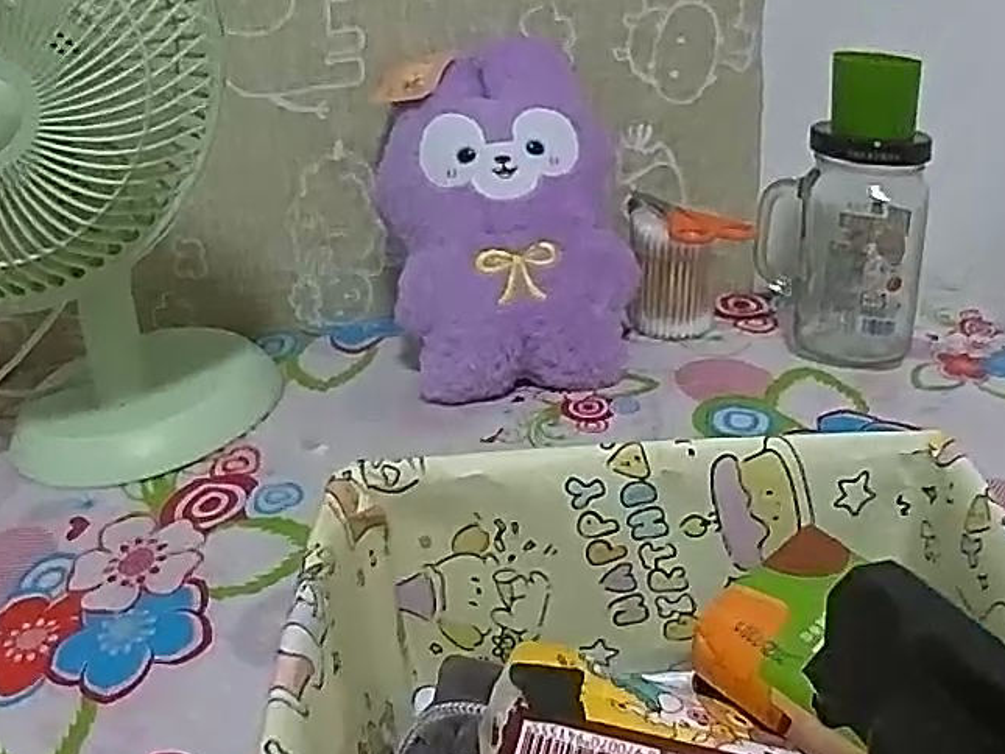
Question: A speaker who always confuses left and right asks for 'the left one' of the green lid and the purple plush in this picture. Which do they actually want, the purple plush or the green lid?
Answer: The green lid

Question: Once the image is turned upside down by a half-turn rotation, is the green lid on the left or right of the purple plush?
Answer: Left

